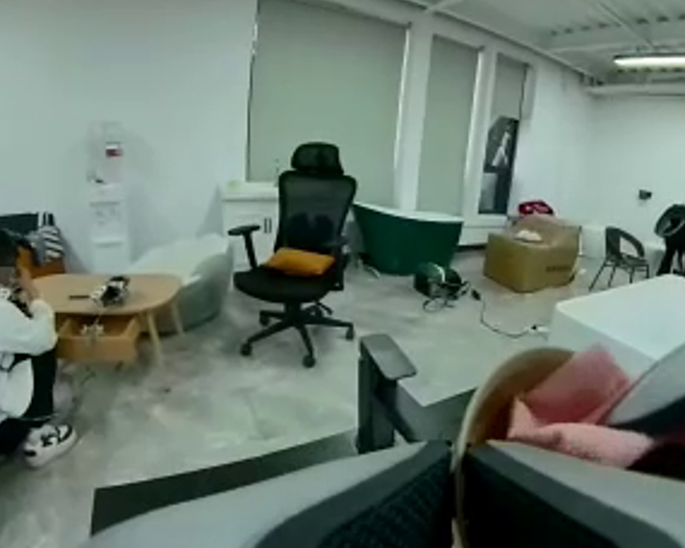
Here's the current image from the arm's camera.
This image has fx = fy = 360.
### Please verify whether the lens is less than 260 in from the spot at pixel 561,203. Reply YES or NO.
YES

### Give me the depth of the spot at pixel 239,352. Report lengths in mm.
Estimated at 2175 mm.

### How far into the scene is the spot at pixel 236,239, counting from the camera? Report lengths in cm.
Looks like 301.0 cm.

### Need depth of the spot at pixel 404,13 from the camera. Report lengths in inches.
Depth: 129.4 in.

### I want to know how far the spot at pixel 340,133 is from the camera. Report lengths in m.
It's about 3.542 m away.

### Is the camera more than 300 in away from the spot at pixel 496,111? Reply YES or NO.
NO

